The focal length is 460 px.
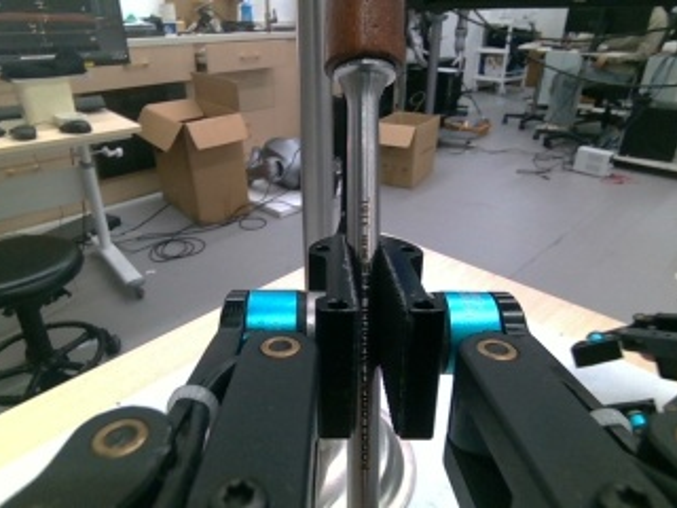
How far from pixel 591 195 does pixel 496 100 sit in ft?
8.827

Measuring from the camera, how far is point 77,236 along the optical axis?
210.5 cm

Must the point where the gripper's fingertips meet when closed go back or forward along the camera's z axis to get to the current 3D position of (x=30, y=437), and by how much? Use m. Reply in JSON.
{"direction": "forward", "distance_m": 0.276}

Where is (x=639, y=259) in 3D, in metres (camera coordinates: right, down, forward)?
(1.327, 0.024, 2.075)

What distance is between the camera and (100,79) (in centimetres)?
223.0

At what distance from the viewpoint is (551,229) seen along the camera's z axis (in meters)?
2.339

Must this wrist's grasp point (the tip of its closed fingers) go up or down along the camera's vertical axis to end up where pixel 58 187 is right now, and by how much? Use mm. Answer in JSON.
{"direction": "up", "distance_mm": 271}

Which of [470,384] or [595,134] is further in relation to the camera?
[595,134]

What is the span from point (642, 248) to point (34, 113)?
99.23 inches

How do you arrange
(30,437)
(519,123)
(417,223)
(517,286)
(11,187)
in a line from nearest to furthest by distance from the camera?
1. (30,437)
2. (517,286)
3. (11,187)
4. (417,223)
5. (519,123)

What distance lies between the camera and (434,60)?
3.628m

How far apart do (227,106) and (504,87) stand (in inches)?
148.26

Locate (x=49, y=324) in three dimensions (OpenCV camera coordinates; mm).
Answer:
(-897, 220, 1378)

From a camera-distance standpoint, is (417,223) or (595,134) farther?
(595,134)

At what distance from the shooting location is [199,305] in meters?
1.689

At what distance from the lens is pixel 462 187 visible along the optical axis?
9.355 ft

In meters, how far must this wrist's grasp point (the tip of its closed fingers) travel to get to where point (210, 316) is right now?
0.469

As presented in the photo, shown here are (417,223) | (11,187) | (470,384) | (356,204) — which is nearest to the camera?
(470,384)

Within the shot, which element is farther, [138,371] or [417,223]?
[417,223]

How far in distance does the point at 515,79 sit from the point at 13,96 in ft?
15.385

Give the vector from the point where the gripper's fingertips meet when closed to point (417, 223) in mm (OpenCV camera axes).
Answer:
(401, -165, 2275)

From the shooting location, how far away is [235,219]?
92.80 inches

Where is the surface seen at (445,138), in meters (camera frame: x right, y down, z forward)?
(0.888, -0.963, 3.880)

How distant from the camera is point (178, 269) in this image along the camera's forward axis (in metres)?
1.910

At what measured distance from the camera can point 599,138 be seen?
3566 mm

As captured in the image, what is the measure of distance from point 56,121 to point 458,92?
134.27 inches

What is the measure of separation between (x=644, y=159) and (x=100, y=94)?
10.909ft
